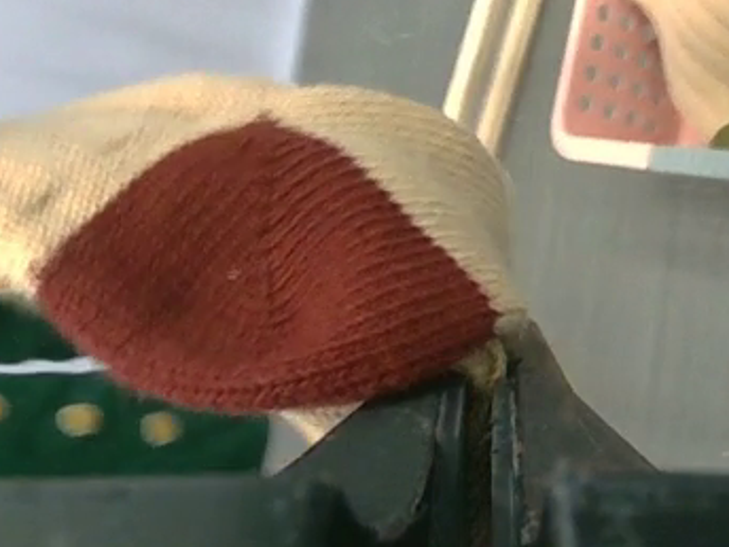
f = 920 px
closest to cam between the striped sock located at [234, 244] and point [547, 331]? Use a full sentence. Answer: In the comparison between the striped sock located at [234, 244] and point [547, 331], the closer to the camera is the striped sock located at [234, 244].
